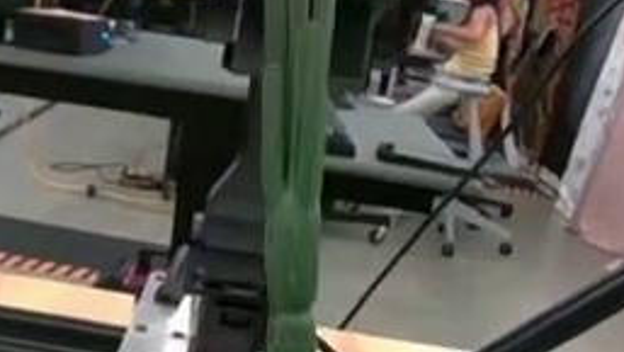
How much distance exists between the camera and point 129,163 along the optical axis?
4352mm

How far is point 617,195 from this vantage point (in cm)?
444.9

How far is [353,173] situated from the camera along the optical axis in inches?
46.18

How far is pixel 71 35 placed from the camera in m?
1.168

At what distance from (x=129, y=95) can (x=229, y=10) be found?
0.863 meters

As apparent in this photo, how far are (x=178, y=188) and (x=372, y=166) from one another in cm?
29.3

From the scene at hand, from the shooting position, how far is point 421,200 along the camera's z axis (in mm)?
1192

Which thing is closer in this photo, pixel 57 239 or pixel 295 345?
pixel 295 345

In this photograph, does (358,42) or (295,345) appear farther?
(358,42)

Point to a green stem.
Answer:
[287, 151]

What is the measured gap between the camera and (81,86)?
112.6 cm

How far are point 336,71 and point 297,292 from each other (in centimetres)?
17.5

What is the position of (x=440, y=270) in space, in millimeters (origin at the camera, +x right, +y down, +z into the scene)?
(576, 437, 3653)

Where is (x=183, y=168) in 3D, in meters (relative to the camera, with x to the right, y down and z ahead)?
(-0.196, -0.010, 1.186)

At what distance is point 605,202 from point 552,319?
421.1 centimetres

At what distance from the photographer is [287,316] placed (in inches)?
4.06

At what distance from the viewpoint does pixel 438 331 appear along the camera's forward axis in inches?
116.55
